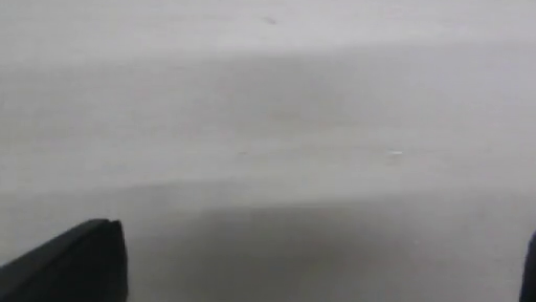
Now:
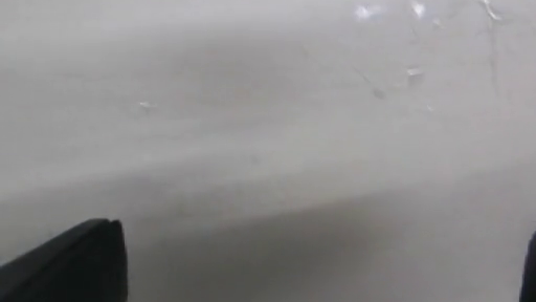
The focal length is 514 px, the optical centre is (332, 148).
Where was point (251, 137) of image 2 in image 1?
[478, 185]
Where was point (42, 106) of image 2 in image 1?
[302, 135]
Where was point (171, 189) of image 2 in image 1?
[398, 224]
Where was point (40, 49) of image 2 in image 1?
[309, 85]
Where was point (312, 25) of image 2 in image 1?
out of view
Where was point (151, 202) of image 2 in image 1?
[379, 234]
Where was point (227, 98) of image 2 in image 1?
[462, 145]
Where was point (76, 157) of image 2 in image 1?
[322, 184]
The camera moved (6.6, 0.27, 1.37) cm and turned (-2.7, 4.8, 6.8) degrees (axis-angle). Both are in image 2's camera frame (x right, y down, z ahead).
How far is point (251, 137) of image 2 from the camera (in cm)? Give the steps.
Same point in image 1: (478, 185)
Lens distortion: small
Corrected for the turn = (478, 185) rotated by (2.7, -4.8, -6.8) degrees = (434, 146)
Parallax in x = 434 - 251 = 183 px
Pixels from centre = 434 - 332 = 102 px
Depth = (focal length * move right - pixels from centre * move ahead) / parallax = (514 * 6.6 - 102 * 1.37) / 183 = (3392.4 - 139.74) / 183 = 3252.66 / 183 = 17.8 cm
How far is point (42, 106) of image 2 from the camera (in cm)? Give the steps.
Same point in image 1: (302, 135)
Lens distortion: small
Corrected for the turn = (302, 135) rotated by (2.7, -4.8, -6.8) degrees = (256, 117)
Parallax in x = 256 - 42 = 214 px
Pixels from centre = 256 - 332 = -76 px
Depth = (focal length * move right - pixels from centre * move ahead) / parallax = (514 * 6.6 - (-76) * 1.37) / 214 = (3392.4 - (-104.12)) / 214 = 3496.52 / 214 = 16.3 cm
